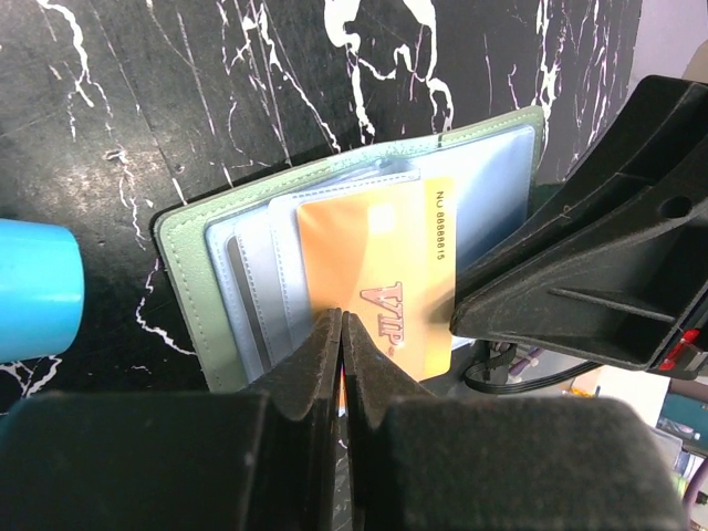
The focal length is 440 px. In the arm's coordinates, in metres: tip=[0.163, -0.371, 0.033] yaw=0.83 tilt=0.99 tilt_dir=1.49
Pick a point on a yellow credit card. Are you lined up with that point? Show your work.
Yellow credit card: at (377, 246)
Spot straight below the gripper: (302, 307)
Error right in the image ~ 0.008 m
Error up in the image ~ 0.027 m
Image right, in the arm's axes = (cos(yaw), sin(yaw)) = (cos(0.83), sin(0.83)) = (0.675, 0.738)
Image up, in the arm's axes = (-sin(yaw), cos(yaw)) = (-0.738, 0.675)
Move = error right * image right + error up * image up = 0.008 * (0.675, 0.738) + 0.027 * (-0.738, 0.675) = (-0.015, 0.024) m
Target = tip + move = (0.163, -0.371) + (-0.015, 0.024) = (0.148, -0.347) m
Length of the move = sqrt((-0.015)**2 + 0.024**2) = 0.028 m
Lined up (within 0.02 m)? 0.028 >= 0.02, so no
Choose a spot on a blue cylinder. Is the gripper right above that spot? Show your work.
Blue cylinder: at (40, 259)
Spot straight below the gripper: (302, 307)
Error right in the image ~ -0.083 m
Error up in the image ~ 0.043 m
Image right, in the arm's axes = (cos(yaw), sin(yaw)) = (cos(0.83), sin(0.83)) = (0.675, 0.738)
Image up, in the arm's axes = (-sin(yaw), cos(yaw)) = (-0.738, 0.675)
Move = error right * image right + error up * image up = -0.083 * (0.675, 0.738) + 0.043 * (-0.738, 0.675) = (-0.088, -0.032) m
Target = tip + move = (0.163, -0.371) + (-0.088, -0.032) = (0.075, -0.403) m
Length of the move = sqrt((-0.088)**2 + (-0.032)**2) = 0.094 m
Lined up (within 0.02 m)? 0.094 >= 0.02, so no
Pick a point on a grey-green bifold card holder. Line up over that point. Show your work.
Grey-green bifold card holder: at (485, 166)
Spot straight below the gripper: (302, 307)
Error right in the image ~ 0.057 m
Error up in the image ~ 0.049 m
Image right, in the arm's axes = (cos(yaw), sin(yaw)) = (cos(0.83), sin(0.83)) = (0.675, 0.738)
Image up, in the arm's axes = (-sin(yaw), cos(yaw)) = (-0.738, 0.675)
Move = error right * image right + error up * image up = 0.057 * (0.675, 0.738) + 0.049 * (-0.738, 0.675) = (0.002, 0.075) m
Target = tip + move = (0.163, -0.371) + (0.002, 0.075) = (0.165, -0.296) m
Length of the move = sqrt(0.002**2 + 0.075**2) = 0.075 m
Lined up to begin with (within 0.02 m)? 0.075 >= 0.02, so no
